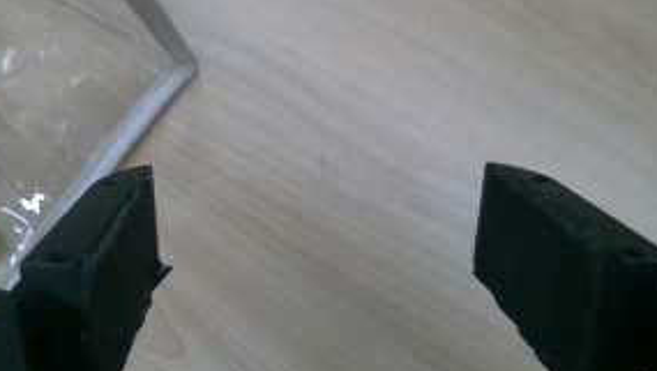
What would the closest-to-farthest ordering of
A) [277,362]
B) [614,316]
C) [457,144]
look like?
1. [614,316]
2. [277,362]
3. [457,144]

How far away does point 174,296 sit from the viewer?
209 millimetres

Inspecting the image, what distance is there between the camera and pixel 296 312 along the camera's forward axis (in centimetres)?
20.9

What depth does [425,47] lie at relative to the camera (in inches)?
9.89

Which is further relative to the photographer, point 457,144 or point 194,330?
point 457,144

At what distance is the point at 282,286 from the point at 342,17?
13.9 cm

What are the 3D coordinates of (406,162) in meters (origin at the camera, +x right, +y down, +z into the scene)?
(0.034, -0.011, 0.231)

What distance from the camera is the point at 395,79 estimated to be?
245 mm

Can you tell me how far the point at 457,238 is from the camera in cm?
22.0

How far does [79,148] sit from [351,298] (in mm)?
145

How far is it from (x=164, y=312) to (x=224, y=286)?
1.07 inches

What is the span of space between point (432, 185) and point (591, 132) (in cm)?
7.6

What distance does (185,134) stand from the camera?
23.3cm

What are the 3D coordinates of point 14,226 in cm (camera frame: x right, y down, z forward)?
(-14.4, 1.9, 21.6)

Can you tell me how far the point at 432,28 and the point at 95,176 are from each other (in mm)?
178

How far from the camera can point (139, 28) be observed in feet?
0.829

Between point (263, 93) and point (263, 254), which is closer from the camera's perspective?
point (263, 254)

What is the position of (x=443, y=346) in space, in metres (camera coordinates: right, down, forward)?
(0.044, 0.063, 0.206)

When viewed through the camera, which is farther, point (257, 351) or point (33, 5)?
point (33, 5)

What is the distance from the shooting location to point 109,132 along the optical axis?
232 mm

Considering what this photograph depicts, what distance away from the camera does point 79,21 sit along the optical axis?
25.3 centimetres

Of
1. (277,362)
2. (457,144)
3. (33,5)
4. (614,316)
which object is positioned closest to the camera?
(614,316)

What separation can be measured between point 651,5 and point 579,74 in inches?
2.20
